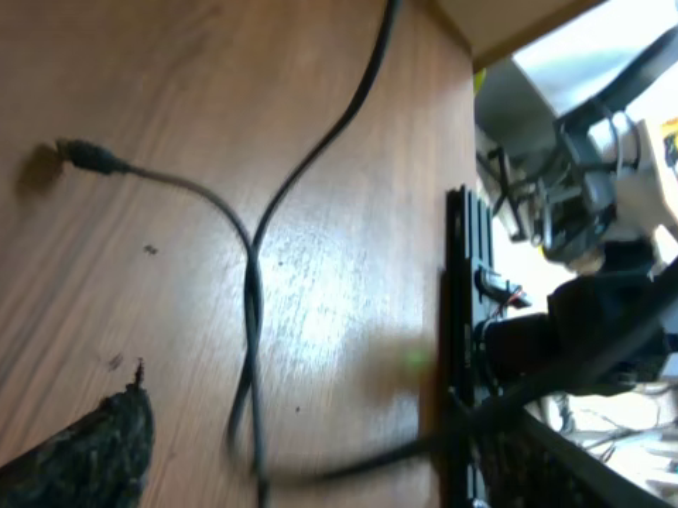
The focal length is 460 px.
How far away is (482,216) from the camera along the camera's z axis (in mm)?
543

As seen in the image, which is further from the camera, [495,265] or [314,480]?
[495,265]

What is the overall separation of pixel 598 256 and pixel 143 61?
3.196 meters

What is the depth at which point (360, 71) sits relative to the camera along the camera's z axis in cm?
48.9

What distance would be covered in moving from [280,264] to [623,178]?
2769 mm

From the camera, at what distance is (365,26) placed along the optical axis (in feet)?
1.716

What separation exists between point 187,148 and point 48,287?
0.126m

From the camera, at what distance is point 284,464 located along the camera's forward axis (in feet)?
0.936

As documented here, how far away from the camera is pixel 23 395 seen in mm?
202

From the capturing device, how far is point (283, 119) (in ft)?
1.244

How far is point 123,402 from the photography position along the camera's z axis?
8.4cm

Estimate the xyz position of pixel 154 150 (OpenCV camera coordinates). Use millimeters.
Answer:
(-117, -66, 286)

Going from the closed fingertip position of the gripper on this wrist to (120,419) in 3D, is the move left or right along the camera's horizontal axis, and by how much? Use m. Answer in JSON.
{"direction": "left", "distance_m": 0.036}

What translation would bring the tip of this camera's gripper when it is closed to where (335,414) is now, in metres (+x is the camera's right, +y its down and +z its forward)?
(0.001, 0.080, 0.231)

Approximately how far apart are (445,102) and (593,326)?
371 millimetres

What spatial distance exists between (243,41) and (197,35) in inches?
1.81

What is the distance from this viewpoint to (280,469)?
0.282 metres

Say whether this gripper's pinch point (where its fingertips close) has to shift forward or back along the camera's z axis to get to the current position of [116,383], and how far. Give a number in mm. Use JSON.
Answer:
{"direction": "forward", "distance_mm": 136}

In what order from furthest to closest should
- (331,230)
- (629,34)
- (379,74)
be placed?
(629,34)
(379,74)
(331,230)

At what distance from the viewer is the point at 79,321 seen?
0.227 m

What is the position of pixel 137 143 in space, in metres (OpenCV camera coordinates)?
(-0.125, -0.069, 0.279)

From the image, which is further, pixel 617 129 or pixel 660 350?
pixel 617 129

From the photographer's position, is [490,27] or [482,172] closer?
[490,27]

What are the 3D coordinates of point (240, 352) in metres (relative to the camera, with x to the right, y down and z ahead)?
(-0.062, 0.062, 0.287)

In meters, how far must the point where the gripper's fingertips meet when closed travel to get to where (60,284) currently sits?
0.190

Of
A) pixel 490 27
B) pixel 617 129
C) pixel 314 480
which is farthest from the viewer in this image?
pixel 617 129
